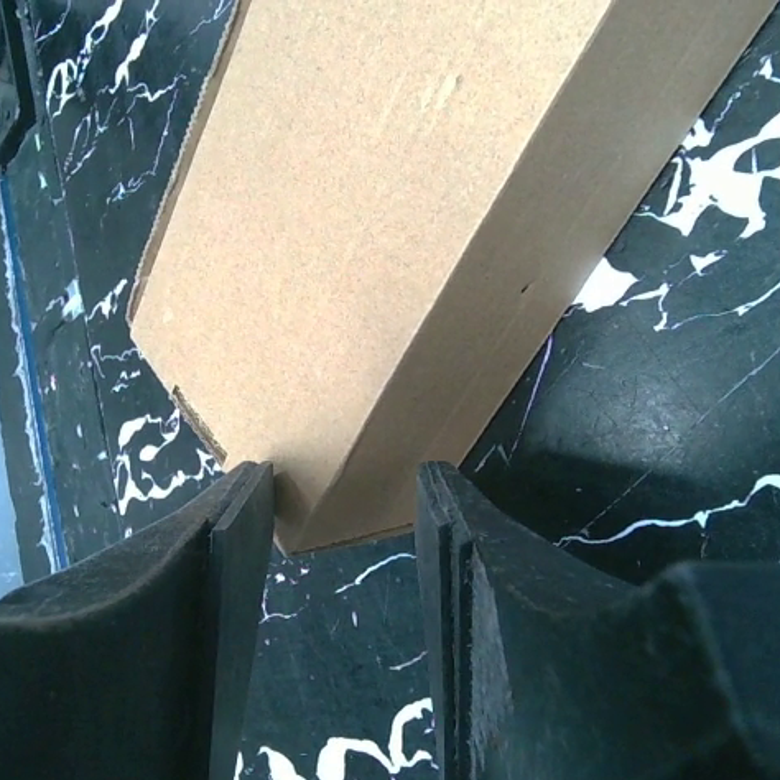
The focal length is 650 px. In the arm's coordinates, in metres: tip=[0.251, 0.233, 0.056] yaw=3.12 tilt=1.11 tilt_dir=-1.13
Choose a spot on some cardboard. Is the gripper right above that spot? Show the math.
Cardboard: pixel (407, 180)
Spot straight below the gripper: (342, 473)
Error right in the image ~ 0.029 m
Error up in the image ~ 0.058 m
Image right, in the arm's axes = (cos(yaw), sin(yaw)) = (cos(3.12), sin(3.12)) = (-1.000, 0.022)
Image up, in the arm's axes = (-sin(yaw), cos(yaw)) = (-0.022, -1.000)
Move = error right * image right + error up * image up = 0.029 * (-1.000, 0.022) + 0.058 * (-0.022, -1.000) = (-0.030, -0.057) m
New position = tip + move = (0.251, 0.233) + (-0.030, -0.057) = (0.221, 0.176) m
Distance to move = sqrt((-0.030)**2 + (-0.057)**2) = 0.064 m
Lined up (within 0.02 m)? 0.064 >= 0.02, so no
